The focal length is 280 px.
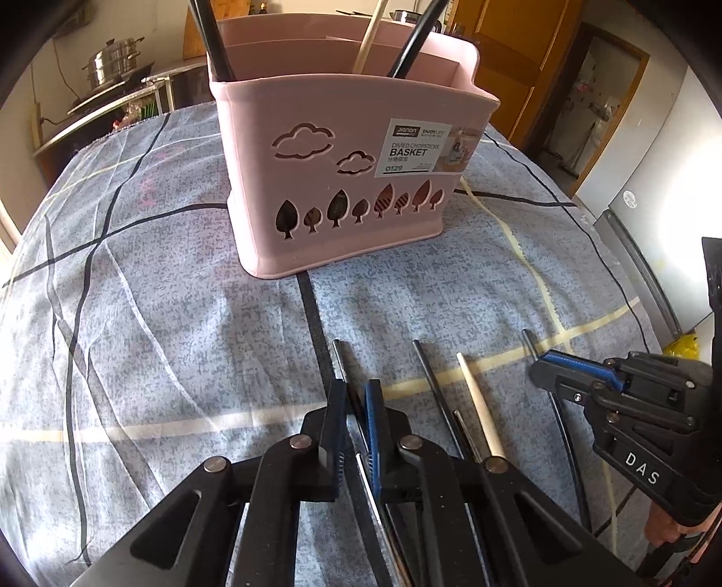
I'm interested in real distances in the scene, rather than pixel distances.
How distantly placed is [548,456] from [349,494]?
0.118 m

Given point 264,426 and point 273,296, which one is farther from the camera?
point 273,296

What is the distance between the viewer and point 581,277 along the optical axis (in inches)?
7.87

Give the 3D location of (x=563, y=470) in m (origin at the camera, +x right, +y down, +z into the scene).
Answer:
(0.127, 0.095, 0.116)

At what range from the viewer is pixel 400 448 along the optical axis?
78 millimetres

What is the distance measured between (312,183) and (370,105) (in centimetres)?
4.5

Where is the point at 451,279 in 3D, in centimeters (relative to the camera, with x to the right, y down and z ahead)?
(6.0, -2.4, 17.1)

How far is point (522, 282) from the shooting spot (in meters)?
0.179

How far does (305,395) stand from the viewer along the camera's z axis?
4.81 inches

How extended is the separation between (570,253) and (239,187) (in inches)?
11.32

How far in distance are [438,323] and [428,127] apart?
0.346 feet

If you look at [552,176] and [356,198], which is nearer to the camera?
[356,198]

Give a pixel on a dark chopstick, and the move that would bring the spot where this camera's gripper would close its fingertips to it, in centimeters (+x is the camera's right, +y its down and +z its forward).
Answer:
[339,356], offset (-0.9, -1.5, 0.3)

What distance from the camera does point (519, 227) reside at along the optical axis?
0.215 meters

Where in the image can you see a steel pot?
(110, 62)

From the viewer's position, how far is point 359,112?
90 mm

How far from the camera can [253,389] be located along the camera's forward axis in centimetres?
11.8

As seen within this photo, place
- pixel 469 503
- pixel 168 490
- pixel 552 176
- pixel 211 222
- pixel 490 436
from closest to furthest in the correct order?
pixel 469 503 < pixel 168 490 < pixel 490 436 < pixel 211 222 < pixel 552 176

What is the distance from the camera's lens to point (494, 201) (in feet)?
0.759
